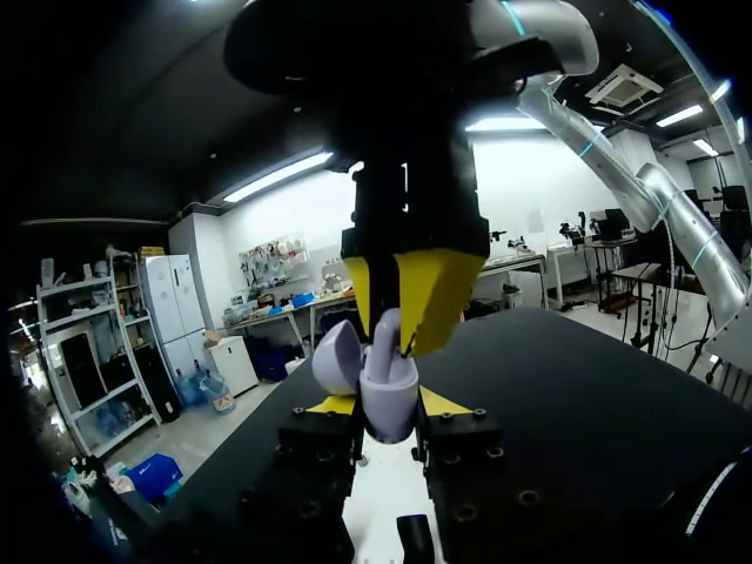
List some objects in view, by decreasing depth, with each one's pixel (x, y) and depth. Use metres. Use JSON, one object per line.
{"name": "blue storage bin", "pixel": [301, 300], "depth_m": 2.793}
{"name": "white cabinet", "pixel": [185, 290], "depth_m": 2.467}
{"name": "white cabinet", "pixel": [230, 358], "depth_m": 2.212}
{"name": "cardboard box", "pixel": [213, 338], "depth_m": 2.164}
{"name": "plastic water bottle", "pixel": [199, 374], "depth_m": 1.986}
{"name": "plastic water bottle", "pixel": [217, 394], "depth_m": 1.800}

